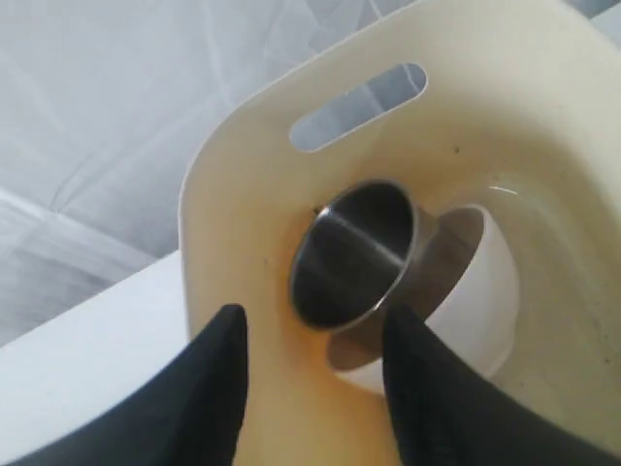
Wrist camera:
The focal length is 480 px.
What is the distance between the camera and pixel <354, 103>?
Approximately 41.8 cm.

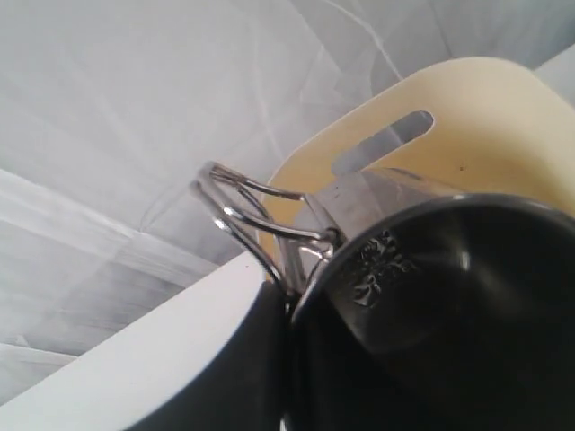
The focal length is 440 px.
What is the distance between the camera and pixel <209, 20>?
Approximately 36.6 cm.

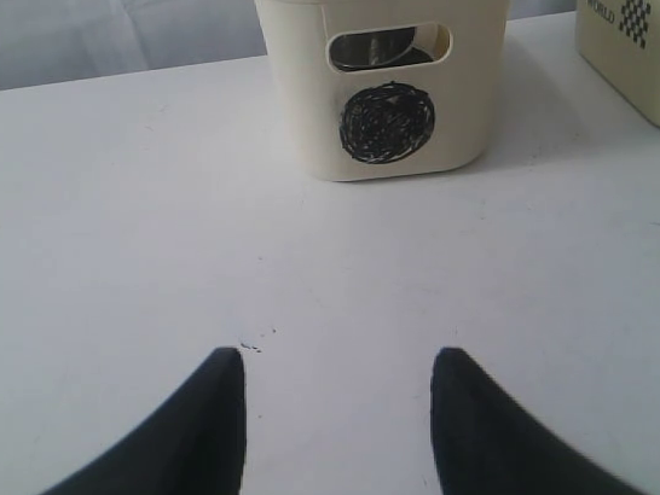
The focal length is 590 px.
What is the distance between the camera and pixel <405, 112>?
Approximately 40.2 cm.

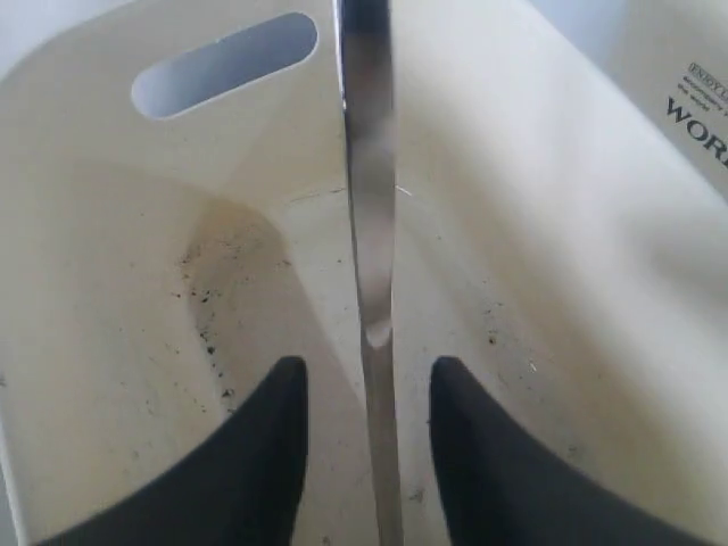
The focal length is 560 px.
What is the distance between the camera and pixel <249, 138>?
Approximately 26.4 cm.

